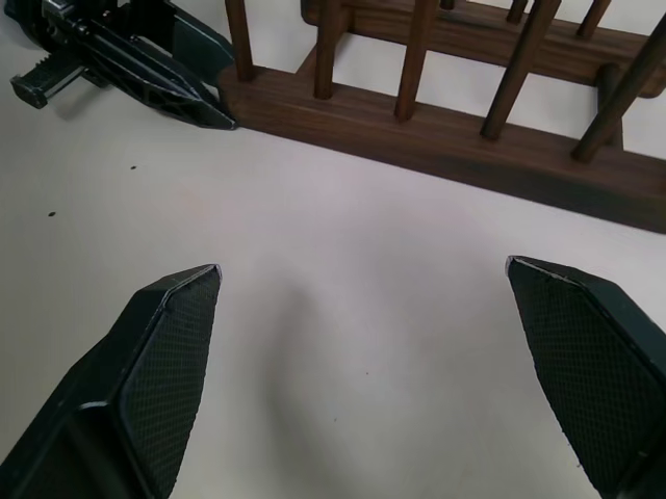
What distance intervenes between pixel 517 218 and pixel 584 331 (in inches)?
4.23

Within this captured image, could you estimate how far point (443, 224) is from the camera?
0.168m

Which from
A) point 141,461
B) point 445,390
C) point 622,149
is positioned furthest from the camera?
point 622,149

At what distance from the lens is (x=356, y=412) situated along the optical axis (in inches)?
4.99

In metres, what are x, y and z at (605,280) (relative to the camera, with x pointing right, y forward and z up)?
(0.051, 0.075, -0.006)

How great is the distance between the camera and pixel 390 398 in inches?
5.07

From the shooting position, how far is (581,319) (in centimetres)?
7.3

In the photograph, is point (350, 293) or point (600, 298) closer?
point (600, 298)

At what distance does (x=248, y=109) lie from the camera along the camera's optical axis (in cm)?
19.2

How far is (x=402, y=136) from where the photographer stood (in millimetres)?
177

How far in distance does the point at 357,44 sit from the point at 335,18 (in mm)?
88

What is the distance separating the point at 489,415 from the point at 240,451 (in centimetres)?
7.5

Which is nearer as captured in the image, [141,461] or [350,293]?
[141,461]

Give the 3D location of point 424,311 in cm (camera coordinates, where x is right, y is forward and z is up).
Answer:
(3.4, 14.5, -2.2)

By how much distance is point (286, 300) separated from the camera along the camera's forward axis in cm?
14.8

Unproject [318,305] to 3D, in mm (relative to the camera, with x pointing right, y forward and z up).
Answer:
(-3, 147, -20)

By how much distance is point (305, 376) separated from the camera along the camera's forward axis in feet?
0.435

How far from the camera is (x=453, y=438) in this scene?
12.1cm

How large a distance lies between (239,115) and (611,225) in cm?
17.1

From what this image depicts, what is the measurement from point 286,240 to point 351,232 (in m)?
0.026

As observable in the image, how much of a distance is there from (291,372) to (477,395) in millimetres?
59

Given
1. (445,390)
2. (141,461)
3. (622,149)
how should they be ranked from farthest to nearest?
(622,149)
(445,390)
(141,461)
